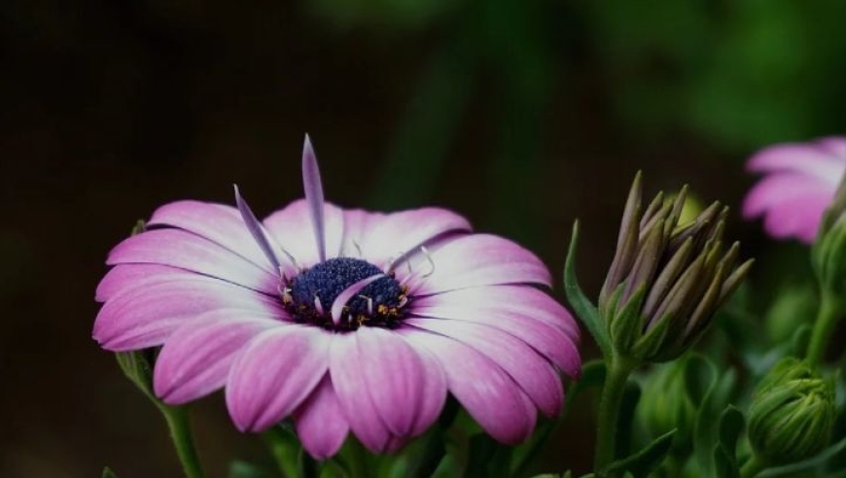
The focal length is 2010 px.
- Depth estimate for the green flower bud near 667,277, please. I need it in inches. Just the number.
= 10.2
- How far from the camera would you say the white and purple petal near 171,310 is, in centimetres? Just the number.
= 24.7
